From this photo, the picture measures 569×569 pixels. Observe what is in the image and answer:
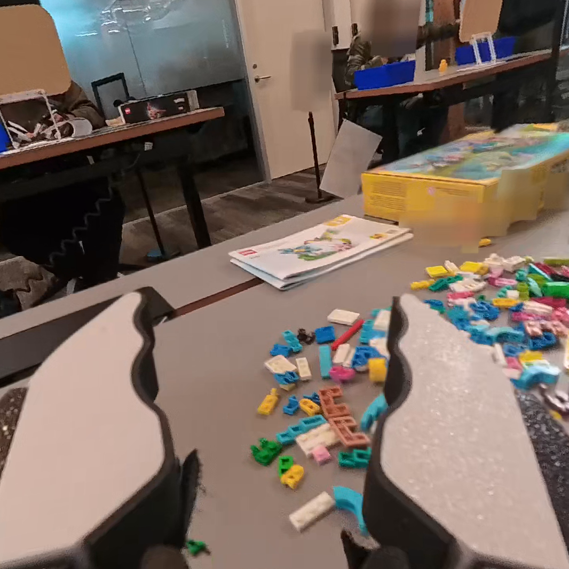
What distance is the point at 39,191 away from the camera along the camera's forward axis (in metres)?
1.439

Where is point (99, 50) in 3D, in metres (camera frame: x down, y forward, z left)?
(-1.743, 3.416, 1.425)

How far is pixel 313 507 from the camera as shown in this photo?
0.690 feet

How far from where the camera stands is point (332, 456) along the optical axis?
9.72 inches

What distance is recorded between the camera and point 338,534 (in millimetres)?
201

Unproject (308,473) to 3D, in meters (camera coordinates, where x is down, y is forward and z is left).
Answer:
(0.110, 0.238, -0.013)

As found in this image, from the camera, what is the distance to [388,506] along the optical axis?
68 millimetres

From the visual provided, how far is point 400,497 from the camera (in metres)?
0.066

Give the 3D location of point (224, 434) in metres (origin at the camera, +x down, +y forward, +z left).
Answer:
(0.102, 0.275, 0.041)

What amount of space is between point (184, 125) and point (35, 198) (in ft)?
1.955

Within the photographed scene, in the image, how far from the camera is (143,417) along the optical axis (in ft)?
0.257

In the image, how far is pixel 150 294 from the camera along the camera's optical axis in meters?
0.506

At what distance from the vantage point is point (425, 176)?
545 mm
